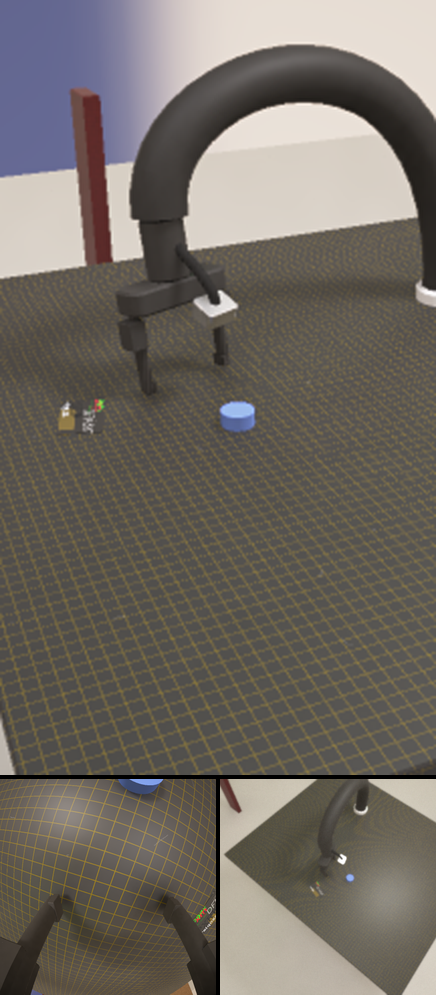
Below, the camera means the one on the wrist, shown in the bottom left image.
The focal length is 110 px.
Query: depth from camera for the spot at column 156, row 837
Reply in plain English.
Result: Around 9.3 cm.
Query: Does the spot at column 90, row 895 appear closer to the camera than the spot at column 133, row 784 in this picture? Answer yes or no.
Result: no
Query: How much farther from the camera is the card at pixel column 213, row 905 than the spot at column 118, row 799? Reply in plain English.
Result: My estimate is 3.1 cm.
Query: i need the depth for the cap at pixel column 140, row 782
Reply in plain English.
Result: It's 6.1 cm away.
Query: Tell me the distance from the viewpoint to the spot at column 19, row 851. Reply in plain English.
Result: Around 9.8 cm.
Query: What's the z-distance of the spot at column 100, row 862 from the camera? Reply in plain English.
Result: Somewhere near 10.2 cm.
